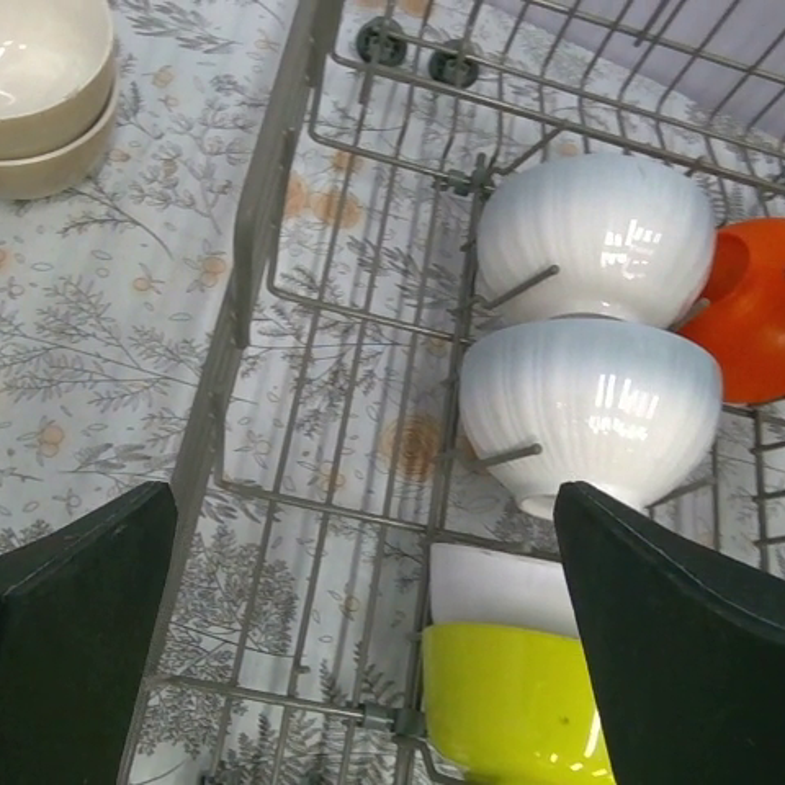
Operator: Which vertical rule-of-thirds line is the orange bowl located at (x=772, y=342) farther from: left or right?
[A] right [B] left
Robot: [B] left
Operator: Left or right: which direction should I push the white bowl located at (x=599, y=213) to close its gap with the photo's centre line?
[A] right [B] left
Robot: [B] left
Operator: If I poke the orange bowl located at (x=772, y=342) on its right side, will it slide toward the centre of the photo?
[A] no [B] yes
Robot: [B] yes
